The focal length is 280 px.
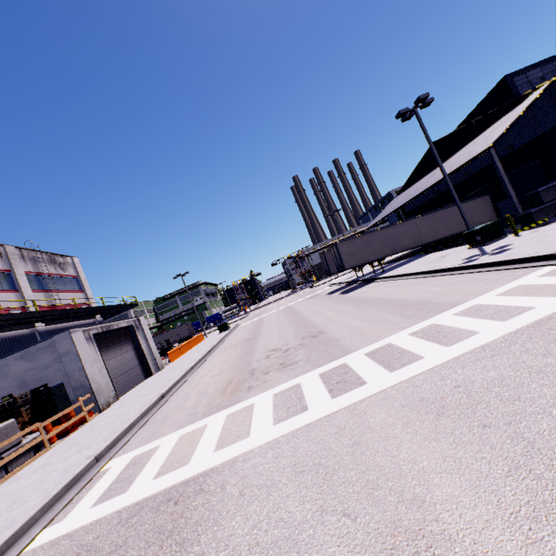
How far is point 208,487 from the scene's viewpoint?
480 cm

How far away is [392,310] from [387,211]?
27605 mm

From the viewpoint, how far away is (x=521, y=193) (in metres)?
23.6

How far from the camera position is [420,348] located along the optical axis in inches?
264

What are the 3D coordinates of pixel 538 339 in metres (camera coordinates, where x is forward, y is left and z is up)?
(5.00, -4.68, -1.10)

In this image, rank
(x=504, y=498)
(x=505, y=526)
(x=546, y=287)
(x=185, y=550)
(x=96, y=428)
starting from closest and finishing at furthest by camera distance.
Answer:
1. (x=505, y=526)
2. (x=504, y=498)
3. (x=185, y=550)
4. (x=546, y=287)
5. (x=96, y=428)

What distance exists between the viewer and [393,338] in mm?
8172

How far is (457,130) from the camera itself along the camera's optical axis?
2678 centimetres

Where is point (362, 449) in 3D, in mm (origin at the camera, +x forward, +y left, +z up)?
(4113, -1253, -2539)

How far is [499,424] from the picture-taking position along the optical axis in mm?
3512

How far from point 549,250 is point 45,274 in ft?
118

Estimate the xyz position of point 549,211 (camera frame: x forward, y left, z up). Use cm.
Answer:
(1683, -1643, 402)

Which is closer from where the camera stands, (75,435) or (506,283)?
(506,283)

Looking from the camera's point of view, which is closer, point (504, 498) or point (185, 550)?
point (504, 498)

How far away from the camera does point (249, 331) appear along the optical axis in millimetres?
26812

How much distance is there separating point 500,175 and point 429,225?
8204 mm

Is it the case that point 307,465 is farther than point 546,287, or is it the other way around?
point 546,287

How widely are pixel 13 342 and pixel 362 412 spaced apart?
2670 centimetres

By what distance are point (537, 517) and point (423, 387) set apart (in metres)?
2.70

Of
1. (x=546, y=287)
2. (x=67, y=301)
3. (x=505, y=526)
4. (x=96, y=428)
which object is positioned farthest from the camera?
(x=67, y=301)

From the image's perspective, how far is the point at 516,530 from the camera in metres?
2.36

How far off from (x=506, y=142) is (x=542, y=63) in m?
5.85

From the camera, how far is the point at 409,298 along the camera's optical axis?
1230 centimetres
